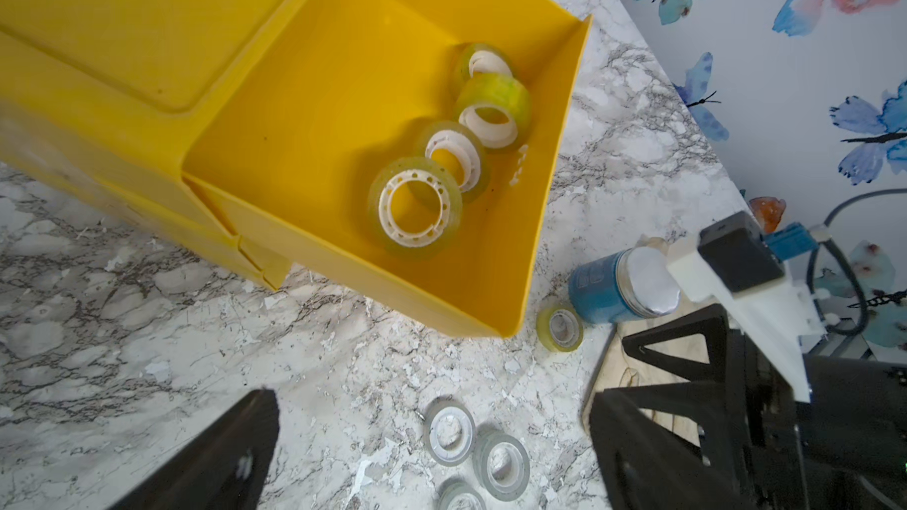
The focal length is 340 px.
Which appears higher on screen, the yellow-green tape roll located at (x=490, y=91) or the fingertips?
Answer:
The yellow-green tape roll located at (x=490, y=91) is higher in the image.
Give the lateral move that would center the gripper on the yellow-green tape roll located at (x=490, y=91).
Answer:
The lateral shift required before the jaws line up with the yellow-green tape roll located at (x=490, y=91) is 3.2cm to the right.
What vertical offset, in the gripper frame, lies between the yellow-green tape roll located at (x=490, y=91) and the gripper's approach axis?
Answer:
In the end effector frame, the vertical misalignment between the approach axis and the yellow-green tape roll located at (x=490, y=91) is 6.2cm up.
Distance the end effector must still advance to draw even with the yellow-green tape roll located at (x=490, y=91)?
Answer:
For the fingertips to be even with the yellow-green tape roll located at (x=490, y=91), the arm must advance 13.3cm.
